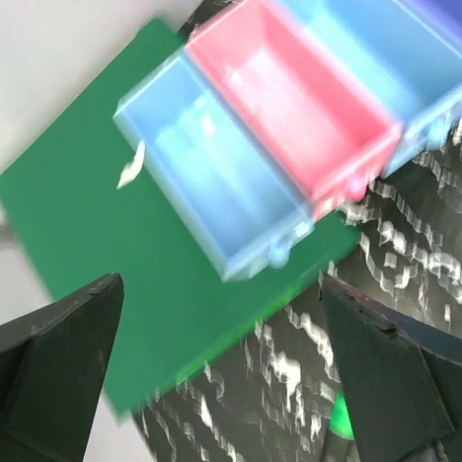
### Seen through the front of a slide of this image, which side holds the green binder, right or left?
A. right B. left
B. left

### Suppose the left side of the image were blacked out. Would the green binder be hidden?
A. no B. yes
B. yes

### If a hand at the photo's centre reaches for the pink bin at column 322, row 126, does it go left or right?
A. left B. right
B. right

